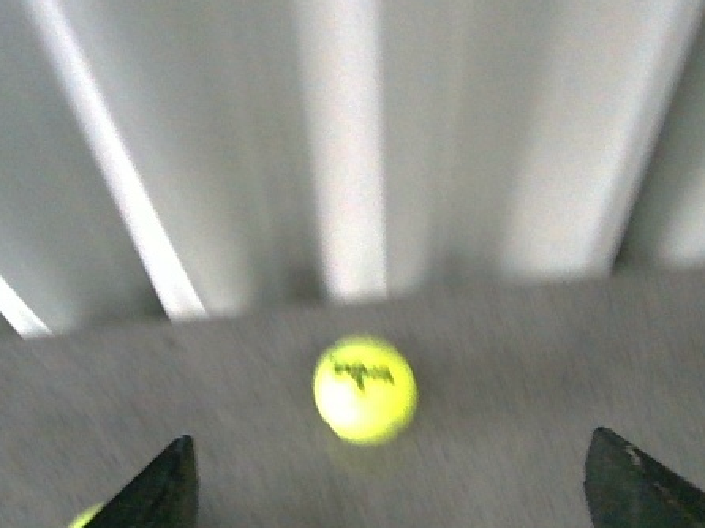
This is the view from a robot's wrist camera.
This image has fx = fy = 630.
Q1. Advance the TCP 8 inches along its approach direction: would it remain short of the yellow ball at (362, 386)? (yes/no)
A1. Yes.

